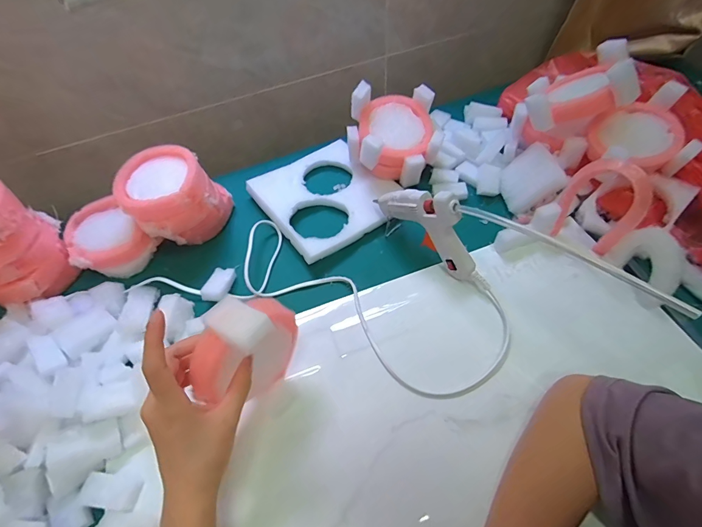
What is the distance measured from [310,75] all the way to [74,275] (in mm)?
486

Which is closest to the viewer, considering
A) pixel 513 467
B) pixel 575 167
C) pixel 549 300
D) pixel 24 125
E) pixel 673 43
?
pixel 513 467

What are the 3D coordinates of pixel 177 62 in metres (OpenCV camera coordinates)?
(-0.270, -0.313, 0.583)

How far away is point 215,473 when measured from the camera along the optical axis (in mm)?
264

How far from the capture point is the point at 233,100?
25.91 inches

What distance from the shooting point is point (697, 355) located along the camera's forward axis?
384 millimetres

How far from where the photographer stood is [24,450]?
33.3 cm

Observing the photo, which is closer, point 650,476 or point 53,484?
point 650,476

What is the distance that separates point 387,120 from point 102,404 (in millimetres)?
473

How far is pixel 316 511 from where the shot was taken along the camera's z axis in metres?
0.329

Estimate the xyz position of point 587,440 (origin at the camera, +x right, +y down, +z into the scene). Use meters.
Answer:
(0.187, 0.140, 0.295)

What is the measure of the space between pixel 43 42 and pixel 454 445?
701 millimetres

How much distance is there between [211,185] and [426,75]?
0.519 m

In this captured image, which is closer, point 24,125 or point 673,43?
point 24,125

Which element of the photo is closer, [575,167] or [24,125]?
[575,167]

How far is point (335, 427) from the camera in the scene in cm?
37.1

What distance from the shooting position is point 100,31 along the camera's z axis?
509 mm

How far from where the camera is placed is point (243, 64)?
24.18 inches

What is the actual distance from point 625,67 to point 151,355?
55.9 centimetres

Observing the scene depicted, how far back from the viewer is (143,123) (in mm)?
637

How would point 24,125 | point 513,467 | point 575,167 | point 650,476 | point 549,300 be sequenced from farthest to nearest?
point 24,125
point 575,167
point 549,300
point 513,467
point 650,476

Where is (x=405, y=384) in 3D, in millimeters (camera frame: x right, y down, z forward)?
(56, 124, 382)

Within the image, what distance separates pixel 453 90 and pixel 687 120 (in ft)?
1.458
